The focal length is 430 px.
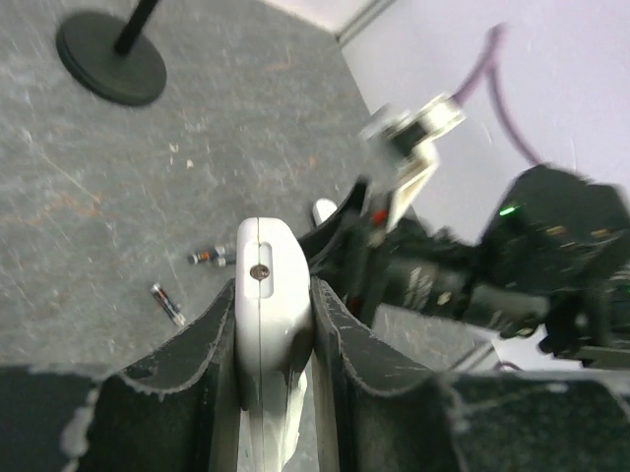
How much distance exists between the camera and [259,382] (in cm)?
10.6

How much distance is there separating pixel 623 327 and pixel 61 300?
0.39 metres

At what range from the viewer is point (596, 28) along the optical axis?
70.6cm

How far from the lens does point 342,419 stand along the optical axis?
74 millimetres

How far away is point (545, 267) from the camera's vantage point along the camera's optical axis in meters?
0.24

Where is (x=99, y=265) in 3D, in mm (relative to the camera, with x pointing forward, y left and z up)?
(344, 181, -25)

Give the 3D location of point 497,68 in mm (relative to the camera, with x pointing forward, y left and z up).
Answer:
(796, -333, 307)

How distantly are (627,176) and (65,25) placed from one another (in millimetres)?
803

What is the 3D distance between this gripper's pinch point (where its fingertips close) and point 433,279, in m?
0.16

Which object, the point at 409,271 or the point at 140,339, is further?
the point at 140,339

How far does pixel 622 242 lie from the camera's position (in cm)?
23.2

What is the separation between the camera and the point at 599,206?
0.772 feet

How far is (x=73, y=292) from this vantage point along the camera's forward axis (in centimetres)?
31.9

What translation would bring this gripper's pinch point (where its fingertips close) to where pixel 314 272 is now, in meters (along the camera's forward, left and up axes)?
(0.123, -0.012, -0.004)

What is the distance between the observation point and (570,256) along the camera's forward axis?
22.9 centimetres

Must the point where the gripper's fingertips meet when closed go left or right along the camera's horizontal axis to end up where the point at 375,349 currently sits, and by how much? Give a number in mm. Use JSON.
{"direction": "right", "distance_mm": 25}

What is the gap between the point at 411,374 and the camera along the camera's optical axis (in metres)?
0.07

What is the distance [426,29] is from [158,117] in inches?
25.12

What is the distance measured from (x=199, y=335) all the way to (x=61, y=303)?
275 mm

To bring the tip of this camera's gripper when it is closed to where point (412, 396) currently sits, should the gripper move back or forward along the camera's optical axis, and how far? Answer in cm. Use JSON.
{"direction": "back", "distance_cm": 10.6}

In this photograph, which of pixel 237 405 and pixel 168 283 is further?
pixel 168 283

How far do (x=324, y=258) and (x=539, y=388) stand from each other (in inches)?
9.18

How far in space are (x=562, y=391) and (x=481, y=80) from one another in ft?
2.91

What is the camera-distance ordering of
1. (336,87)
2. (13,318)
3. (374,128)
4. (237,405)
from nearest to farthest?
(237,405) < (374,128) < (13,318) < (336,87)

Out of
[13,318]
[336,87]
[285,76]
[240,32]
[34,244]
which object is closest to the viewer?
[13,318]

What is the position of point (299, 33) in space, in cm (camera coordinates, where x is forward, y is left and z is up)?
(80.4, 3.0, 38.5)
